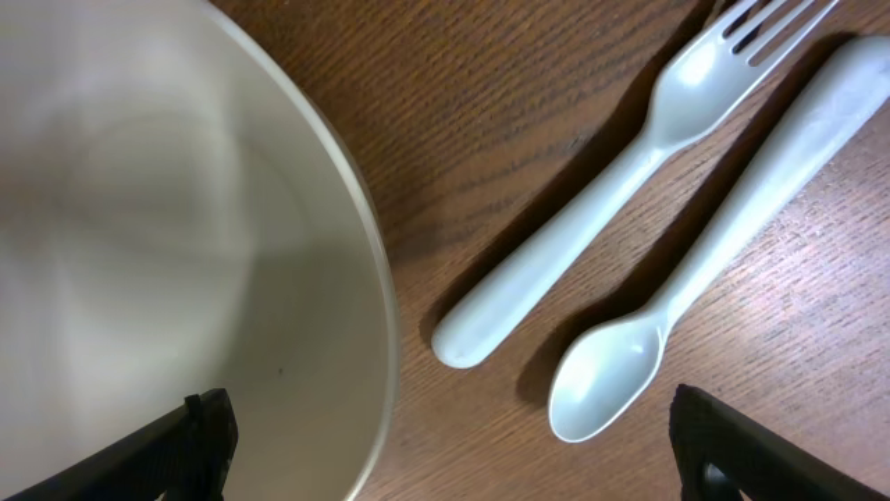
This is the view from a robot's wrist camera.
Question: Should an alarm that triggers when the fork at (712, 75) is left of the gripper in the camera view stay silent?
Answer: Yes.

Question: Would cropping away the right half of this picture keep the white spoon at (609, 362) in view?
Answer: No.

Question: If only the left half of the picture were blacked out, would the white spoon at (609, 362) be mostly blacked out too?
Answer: No.

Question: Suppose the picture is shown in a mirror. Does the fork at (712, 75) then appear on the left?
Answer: Yes.

